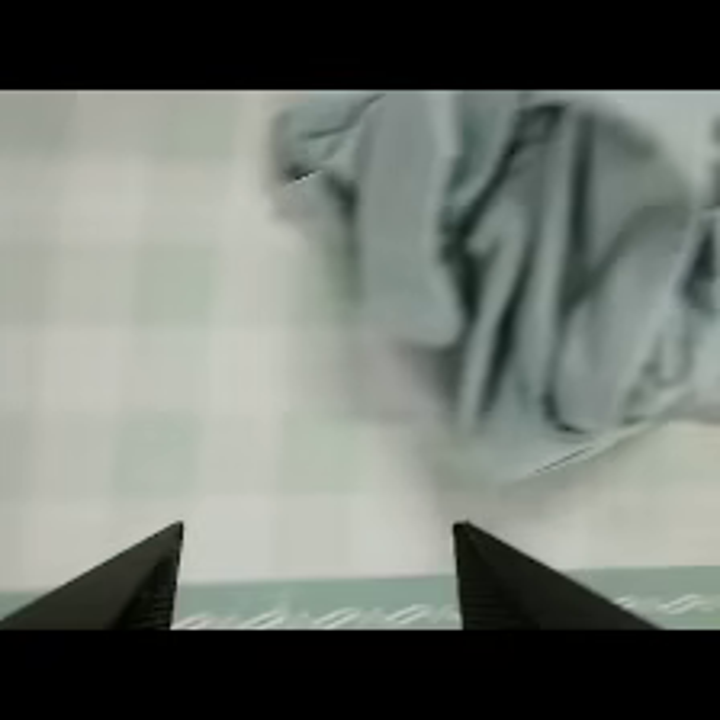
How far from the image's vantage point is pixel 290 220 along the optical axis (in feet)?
1.217

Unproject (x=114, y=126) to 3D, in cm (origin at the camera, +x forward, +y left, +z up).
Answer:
(36.8, 9.9, 13.6)

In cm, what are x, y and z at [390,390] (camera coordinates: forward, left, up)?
(37.1, -3.9, 0.5)

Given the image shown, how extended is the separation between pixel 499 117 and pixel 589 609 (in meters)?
0.292

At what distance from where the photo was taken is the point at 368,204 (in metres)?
0.370

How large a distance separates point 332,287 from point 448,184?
0.077 meters

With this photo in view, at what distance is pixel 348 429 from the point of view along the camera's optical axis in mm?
369

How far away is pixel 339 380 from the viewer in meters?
0.370

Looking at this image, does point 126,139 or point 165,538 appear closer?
point 165,538

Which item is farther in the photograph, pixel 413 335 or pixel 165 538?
pixel 413 335

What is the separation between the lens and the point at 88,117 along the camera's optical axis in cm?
36.7

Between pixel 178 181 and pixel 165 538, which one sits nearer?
pixel 165 538

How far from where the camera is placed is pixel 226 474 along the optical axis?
1.189ft

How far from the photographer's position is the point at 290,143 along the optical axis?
37.3cm

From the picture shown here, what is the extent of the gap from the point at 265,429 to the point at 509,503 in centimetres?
12.9

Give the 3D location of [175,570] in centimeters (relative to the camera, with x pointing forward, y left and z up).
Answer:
(18.4, 3.4, -4.3)

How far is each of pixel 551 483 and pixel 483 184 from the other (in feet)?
0.507

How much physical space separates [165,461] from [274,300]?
9.6 centimetres

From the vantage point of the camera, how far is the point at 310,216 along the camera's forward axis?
14.63 inches

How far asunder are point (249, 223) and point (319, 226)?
1.40 inches

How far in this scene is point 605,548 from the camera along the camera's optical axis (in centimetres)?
37.6
